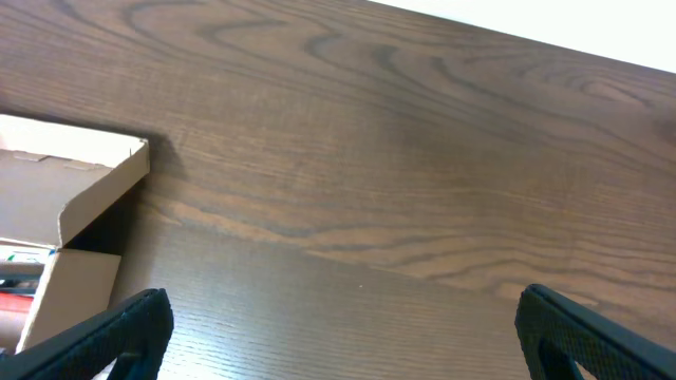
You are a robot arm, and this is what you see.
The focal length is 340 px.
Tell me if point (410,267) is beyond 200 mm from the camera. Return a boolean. true
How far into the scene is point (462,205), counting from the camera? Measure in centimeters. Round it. 41 cm
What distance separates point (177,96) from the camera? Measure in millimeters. 419 mm
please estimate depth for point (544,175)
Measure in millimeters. 427 mm
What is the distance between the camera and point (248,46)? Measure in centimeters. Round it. 44 cm
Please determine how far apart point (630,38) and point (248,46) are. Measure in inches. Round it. 19 in
